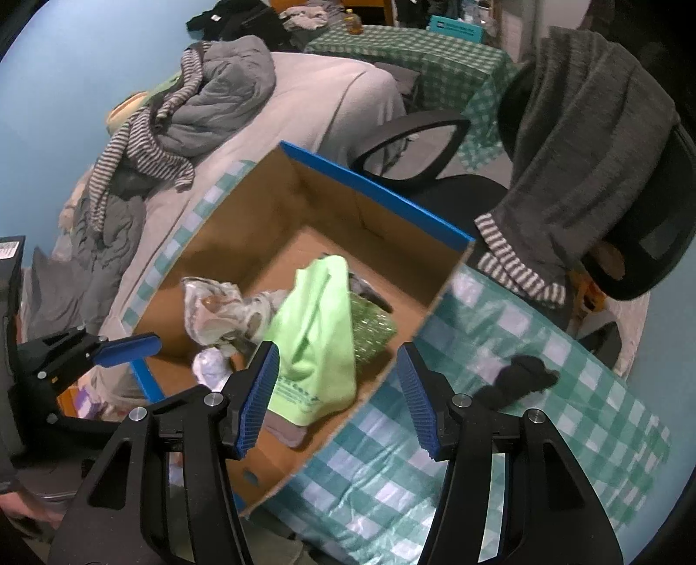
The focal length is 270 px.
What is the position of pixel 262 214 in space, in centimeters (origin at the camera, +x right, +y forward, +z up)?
(-9.1, 31.4, 8.2)

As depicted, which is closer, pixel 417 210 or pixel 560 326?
pixel 417 210

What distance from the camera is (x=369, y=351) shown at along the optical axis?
23.3 centimetres

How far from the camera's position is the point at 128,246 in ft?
2.674

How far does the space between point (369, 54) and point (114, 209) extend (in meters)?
1.461

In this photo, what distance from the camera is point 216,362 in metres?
0.276

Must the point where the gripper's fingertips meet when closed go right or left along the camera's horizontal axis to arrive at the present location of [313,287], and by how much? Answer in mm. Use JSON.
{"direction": "left", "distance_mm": 22}

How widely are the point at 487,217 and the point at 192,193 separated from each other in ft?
3.020

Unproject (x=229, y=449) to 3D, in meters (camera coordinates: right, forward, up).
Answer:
(-0.032, 0.063, -0.049)

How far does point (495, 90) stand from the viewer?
87.1cm

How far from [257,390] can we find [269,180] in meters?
0.260

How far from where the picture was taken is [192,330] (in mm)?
198

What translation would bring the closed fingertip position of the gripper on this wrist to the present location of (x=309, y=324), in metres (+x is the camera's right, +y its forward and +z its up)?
(-0.026, 0.115, -0.003)

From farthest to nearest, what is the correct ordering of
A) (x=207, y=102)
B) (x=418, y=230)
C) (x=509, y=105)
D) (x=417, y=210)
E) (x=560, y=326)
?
1. (x=207, y=102)
2. (x=560, y=326)
3. (x=509, y=105)
4. (x=418, y=230)
5. (x=417, y=210)

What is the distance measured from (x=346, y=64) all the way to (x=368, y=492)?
52.21 inches

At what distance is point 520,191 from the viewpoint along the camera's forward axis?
1.467ft

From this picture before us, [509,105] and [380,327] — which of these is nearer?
[380,327]

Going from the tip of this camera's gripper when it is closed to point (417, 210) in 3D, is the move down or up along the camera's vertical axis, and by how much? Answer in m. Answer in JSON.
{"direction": "up", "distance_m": 0.093}

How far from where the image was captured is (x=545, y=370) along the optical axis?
0.195 m

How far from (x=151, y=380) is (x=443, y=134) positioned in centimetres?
151.7

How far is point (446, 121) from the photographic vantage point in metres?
0.449

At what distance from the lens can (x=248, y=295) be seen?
0.343 metres

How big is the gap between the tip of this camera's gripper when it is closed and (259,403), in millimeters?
51

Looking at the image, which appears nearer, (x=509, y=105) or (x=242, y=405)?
(x=242, y=405)

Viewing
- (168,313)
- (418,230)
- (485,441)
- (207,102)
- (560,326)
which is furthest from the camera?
(207,102)

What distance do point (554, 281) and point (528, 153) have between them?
0.261 metres

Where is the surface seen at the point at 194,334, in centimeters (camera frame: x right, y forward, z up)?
(-12.0, 20.1, -4.4)
